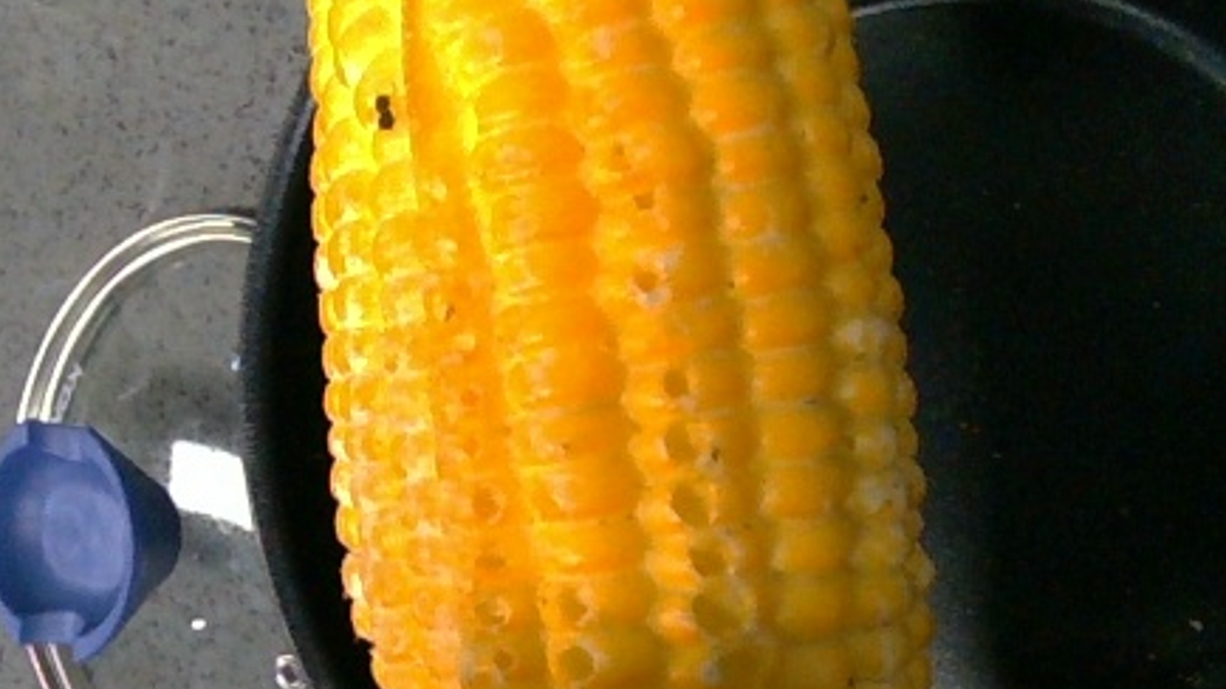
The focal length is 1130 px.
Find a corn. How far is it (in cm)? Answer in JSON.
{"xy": [628, 484], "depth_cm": 7.8}
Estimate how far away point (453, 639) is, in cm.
8.1
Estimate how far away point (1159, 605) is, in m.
0.189
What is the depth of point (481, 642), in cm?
8.0
